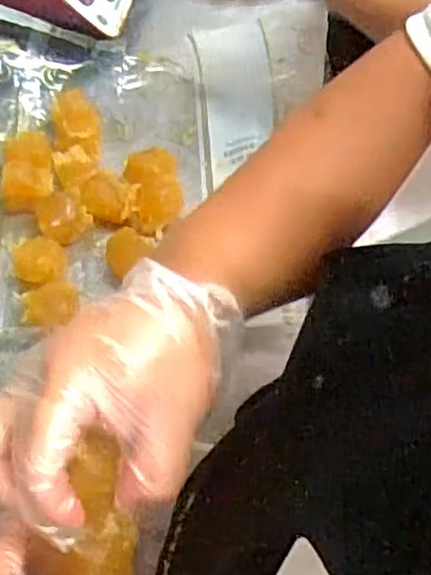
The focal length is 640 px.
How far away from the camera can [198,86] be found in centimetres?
72.6

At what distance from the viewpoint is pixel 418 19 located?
345mm

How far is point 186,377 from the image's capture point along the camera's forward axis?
0.979 feet

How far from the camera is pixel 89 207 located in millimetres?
612

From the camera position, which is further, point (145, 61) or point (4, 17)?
point (145, 61)

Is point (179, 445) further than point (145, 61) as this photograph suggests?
No

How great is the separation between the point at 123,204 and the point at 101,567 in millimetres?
389

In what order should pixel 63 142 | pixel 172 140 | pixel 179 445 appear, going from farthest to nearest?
pixel 172 140 > pixel 63 142 > pixel 179 445

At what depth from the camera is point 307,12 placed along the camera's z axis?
62.8cm

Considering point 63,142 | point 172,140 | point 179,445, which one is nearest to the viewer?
point 179,445

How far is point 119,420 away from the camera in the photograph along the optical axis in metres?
0.285

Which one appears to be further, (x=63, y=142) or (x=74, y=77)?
(x=74, y=77)

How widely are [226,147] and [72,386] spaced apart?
0.455 meters

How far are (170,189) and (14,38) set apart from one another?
0.875 feet

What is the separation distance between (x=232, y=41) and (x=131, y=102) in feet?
0.426

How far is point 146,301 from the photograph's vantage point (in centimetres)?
30.8

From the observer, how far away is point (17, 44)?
691mm

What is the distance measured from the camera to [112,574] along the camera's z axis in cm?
30.4

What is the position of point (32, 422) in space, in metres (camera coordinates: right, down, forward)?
(-0.081, 0.059, 0.278)

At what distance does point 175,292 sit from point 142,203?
0.323 m

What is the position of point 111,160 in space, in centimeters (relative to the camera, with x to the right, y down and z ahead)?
(-11.4, -13.8, 68.5)

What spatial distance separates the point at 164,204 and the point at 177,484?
1.192ft

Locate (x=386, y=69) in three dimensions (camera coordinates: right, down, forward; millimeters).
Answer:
(87, -113, 338)
